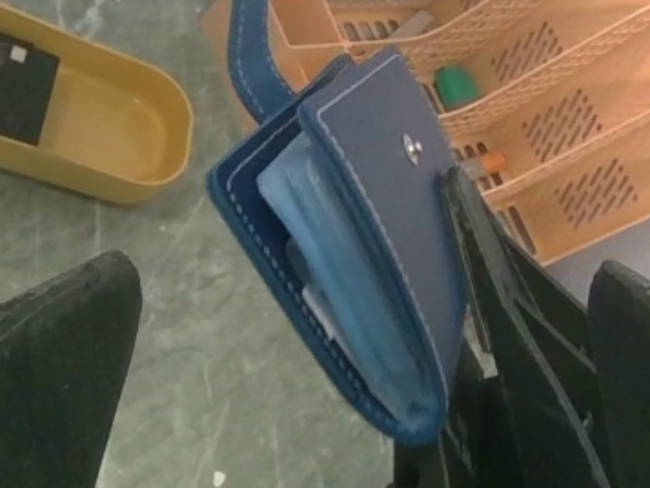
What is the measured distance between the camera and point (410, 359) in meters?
0.168

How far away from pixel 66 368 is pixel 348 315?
0.062 meters

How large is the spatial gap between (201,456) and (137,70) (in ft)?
0.919

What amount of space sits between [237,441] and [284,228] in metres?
0.434

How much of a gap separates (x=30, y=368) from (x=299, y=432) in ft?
1.671

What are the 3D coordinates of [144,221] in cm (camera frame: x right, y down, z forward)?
(-13.0, -1.8, 59.0)

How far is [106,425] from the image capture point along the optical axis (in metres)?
0.141

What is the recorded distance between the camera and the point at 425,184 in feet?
0.669

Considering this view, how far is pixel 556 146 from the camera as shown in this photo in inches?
31.60

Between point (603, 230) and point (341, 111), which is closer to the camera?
point (341, 111)

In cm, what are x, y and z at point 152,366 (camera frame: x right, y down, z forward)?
(-11.5, 8.2, 55.3)

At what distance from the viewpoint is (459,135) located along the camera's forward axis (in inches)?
31.59

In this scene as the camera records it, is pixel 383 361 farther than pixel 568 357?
No

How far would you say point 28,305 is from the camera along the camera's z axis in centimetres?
11.6

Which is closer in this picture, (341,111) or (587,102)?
(341,111)

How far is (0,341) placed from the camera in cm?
10.2

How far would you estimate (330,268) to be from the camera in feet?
0.538

